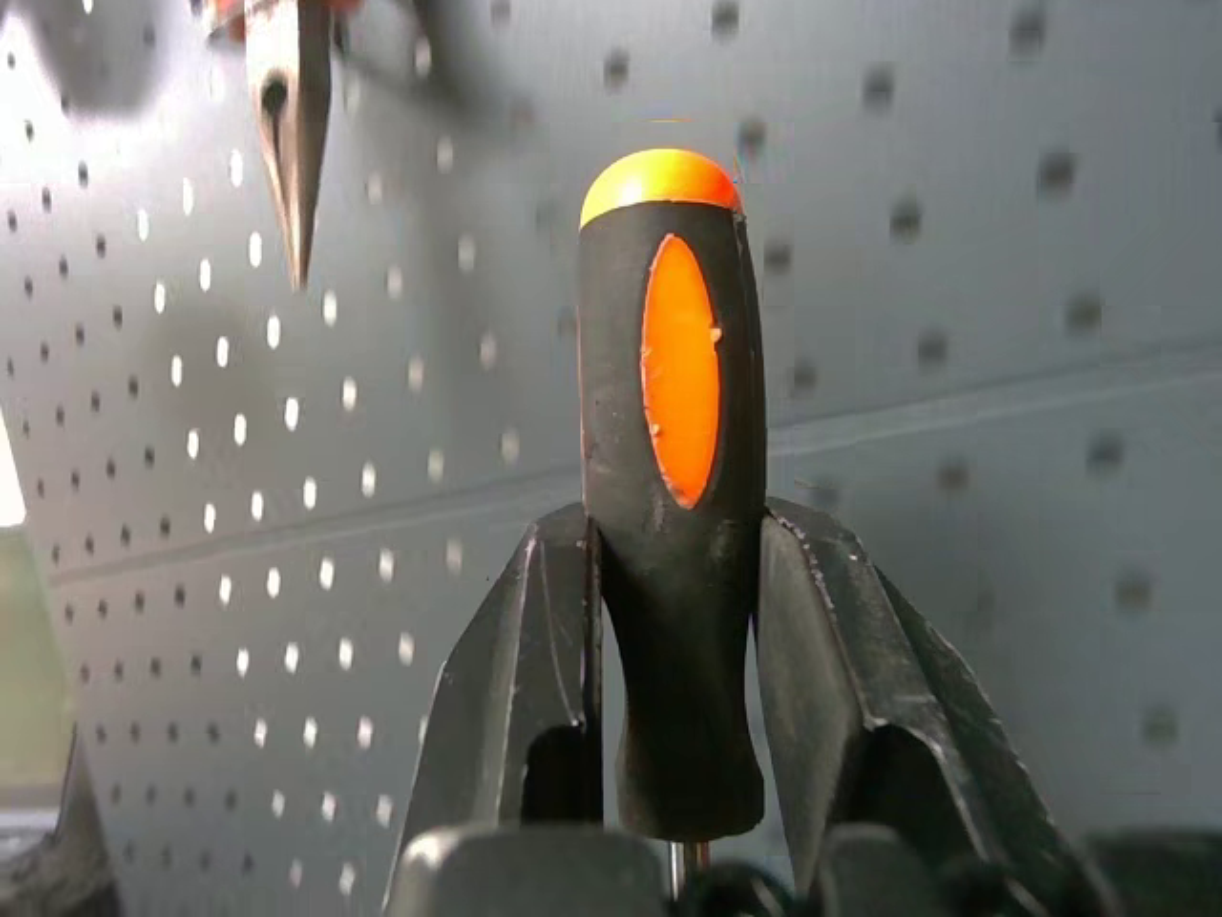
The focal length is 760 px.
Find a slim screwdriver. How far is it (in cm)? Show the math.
Pixel: (665, 384)
Opposite edges: (595, 522), (763, 517)
Span in the image = √((763 - 595)² + (522 - 517)²) = 168 px
Actual span ≈ 2.0 cm
Depth = focal length × actual span / span in the image = 760 × 2.0 / 168 = 9.0 cm
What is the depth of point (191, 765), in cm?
24.9
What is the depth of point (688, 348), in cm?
8.6
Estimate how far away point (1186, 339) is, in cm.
13.0
